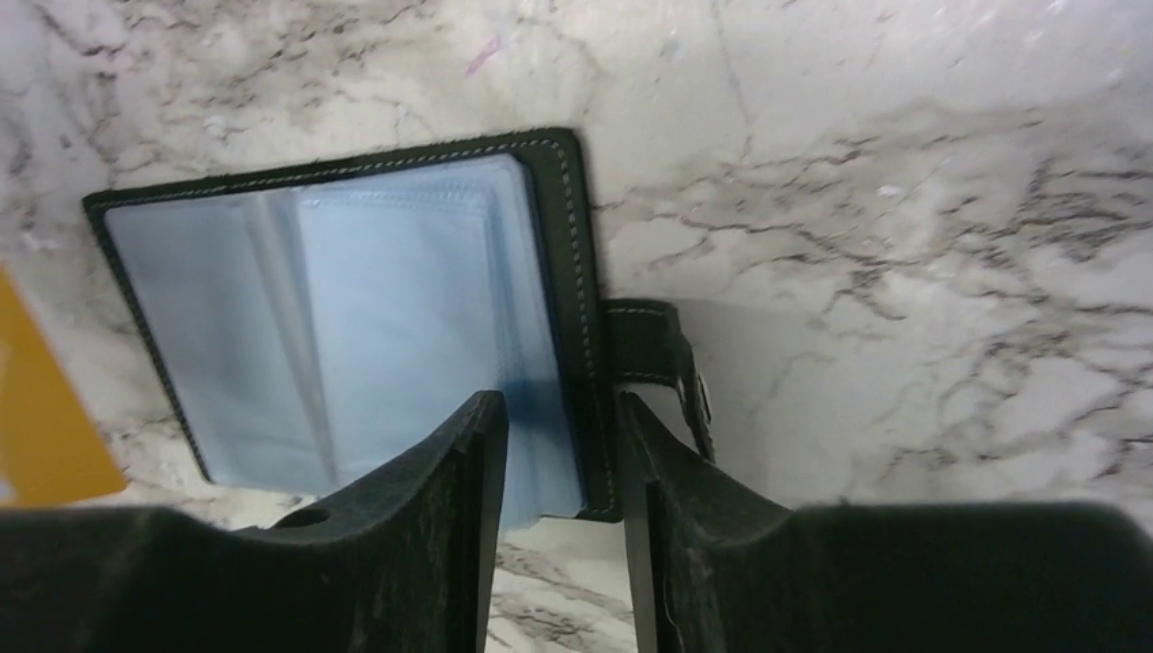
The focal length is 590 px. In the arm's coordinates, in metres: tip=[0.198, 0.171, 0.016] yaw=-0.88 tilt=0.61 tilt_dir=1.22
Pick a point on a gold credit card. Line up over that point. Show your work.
Gold credit card: at (57, 465)
Spot straight below the gripper: (560, 402)
Offset right in the image ≈ -0.111 m
Offset up in the image ≈ -0.009 m
Image right, in the arm's axes = (cos(yaw), sin(yaw)) = (cos(-0.88), sin(-0.88)) = (0.637, -0.771)
Image up, in the arm's axes = (-sin(yaw), cos(yaw)) = (0.771, 0.637)
Move = offset right · image right + offset up · image up = -0.111 · (0.637, -0.771) + (-0.009) · (0.771, 0.637) = (-0.078, 0.080) m
Target = tip + move = (0.198, 0.171) + (-0.078, 0.080) = (0.120, 0.251) m
Distance to move = √((-0.078)² + 0.080²) = 0.112 m
Already lined up (within 0.02 m)? 0.112 ≥ 0.02, so no
